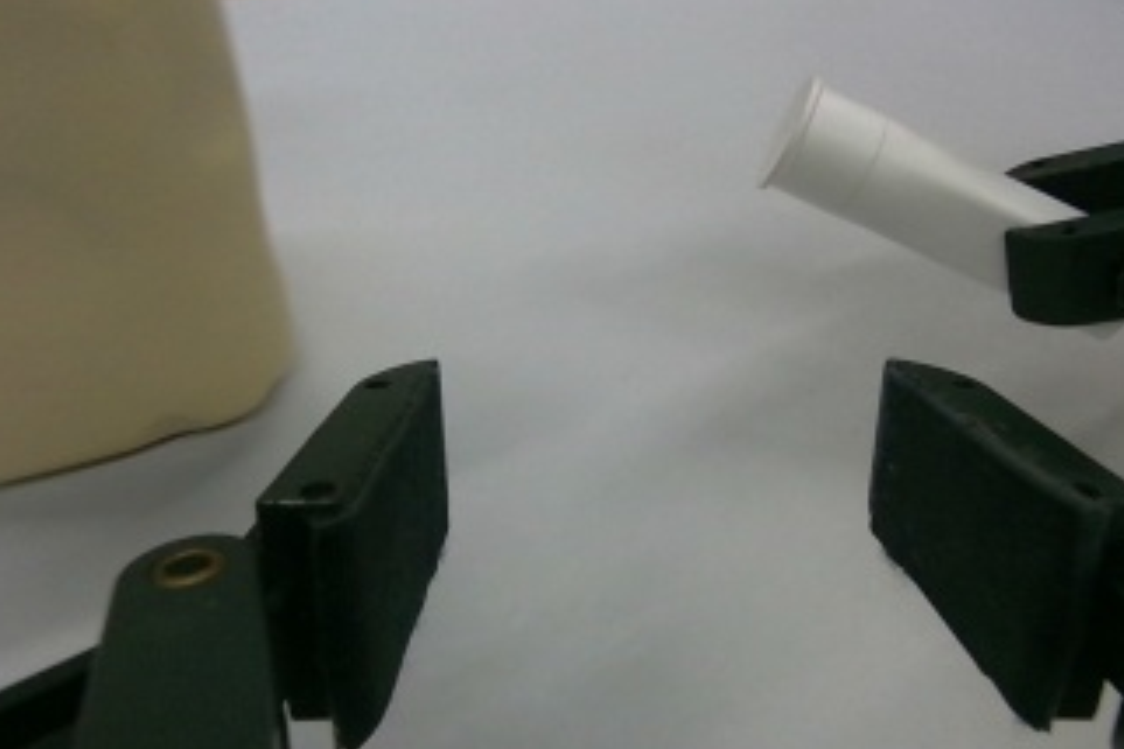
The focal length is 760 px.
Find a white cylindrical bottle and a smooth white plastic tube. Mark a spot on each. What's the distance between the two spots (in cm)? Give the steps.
White cylindrical bottle: pixel (75, 316), depth ≈ 13.4 cm
Smooth white plastic tube: pixel (852, 162), depth ≈ 16.3 cm
Gap across the image ≈ 15.2 cm
Depth gap = 16.3 - 13.4 = 2.9 cm
Straight-line distance = sqrt(gap across the image^2 + depth gap^2) = sqrt(15.2^2 + 2.9^2) = 15.5 cm
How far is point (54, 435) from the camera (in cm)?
15.2
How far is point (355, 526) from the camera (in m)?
0.070
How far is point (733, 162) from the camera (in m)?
0.295
